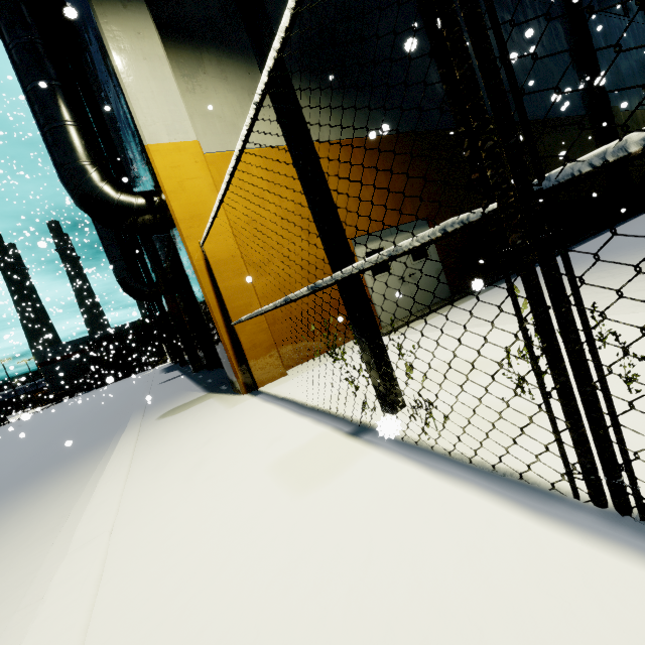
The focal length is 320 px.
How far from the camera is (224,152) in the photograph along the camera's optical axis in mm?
7020

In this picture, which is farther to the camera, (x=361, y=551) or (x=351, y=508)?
(x=351, y=508)

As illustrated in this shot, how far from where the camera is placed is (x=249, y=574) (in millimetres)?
1717

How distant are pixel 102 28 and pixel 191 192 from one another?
3.12 meters

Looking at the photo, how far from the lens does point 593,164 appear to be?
1.03 meters

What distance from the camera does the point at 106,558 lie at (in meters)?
2.38

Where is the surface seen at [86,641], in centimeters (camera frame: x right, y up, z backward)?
(-124, -167, -169)

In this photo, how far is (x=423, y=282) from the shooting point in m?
9.49

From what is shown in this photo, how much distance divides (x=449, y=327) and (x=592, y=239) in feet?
32.6

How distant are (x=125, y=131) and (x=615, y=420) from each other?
1377 cm

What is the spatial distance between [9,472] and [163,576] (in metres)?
10.5

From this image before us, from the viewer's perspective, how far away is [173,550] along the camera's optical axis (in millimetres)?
2180

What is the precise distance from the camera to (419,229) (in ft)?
31.6

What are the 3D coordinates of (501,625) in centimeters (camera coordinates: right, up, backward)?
(61, -104, -110)

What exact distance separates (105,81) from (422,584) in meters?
14.9

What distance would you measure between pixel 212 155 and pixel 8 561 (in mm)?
7115

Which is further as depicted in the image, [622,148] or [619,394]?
[619,394]

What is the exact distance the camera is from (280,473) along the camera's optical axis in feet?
8.88

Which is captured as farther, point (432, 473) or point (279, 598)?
point (432, 473)

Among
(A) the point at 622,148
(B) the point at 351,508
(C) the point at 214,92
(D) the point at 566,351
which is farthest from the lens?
(C) the point at 214,92

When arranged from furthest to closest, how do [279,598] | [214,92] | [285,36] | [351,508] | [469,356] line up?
1. [214,92]
2. [469,356]
3. [285,36]
4. [351,508]
5. [279,598]

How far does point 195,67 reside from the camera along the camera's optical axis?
6.90m

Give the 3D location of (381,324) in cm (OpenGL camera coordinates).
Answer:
(158, -4, -866)
